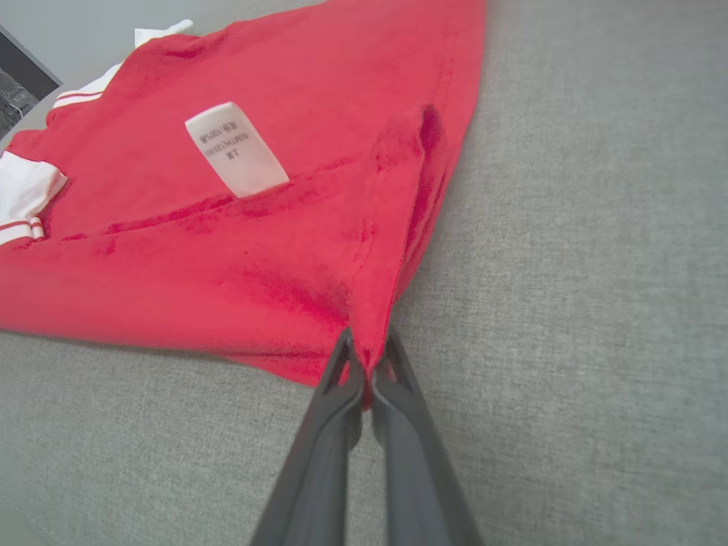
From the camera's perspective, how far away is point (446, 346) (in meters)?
0.115

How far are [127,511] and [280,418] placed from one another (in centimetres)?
7.5

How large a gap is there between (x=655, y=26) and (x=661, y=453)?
0.516ft

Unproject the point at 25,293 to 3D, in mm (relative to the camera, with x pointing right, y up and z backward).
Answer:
(-189, -11, -203)

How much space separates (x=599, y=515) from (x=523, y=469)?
0.018 m

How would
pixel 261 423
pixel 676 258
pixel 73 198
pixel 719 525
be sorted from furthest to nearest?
pixel 73 198 > pixel 261 423 > pixel 676 258 > pixel 719 525

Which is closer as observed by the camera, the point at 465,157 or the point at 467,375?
the point at 467,375

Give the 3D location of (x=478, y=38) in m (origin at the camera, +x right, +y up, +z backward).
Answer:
(0.051, 0.105, -0.173)

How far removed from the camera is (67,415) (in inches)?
6.99

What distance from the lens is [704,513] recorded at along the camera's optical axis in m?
0.073

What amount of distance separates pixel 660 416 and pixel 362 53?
0.200 m

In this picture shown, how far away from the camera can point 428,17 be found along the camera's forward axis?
0.623ft

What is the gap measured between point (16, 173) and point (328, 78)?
0.251 meters

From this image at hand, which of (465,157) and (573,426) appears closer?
(573,426)

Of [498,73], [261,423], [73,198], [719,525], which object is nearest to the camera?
[719,525]

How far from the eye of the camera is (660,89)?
13.0 centimetres

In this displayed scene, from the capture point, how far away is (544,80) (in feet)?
0.496

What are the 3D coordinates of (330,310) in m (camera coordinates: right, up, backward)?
(-0.012, -0.013, -0.127)

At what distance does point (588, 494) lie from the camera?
0.083 meters

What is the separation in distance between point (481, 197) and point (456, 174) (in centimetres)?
1.6

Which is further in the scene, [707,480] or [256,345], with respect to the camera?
[256,345]

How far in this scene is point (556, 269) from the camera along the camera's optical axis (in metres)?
0.113

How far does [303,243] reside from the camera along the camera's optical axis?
142 mm
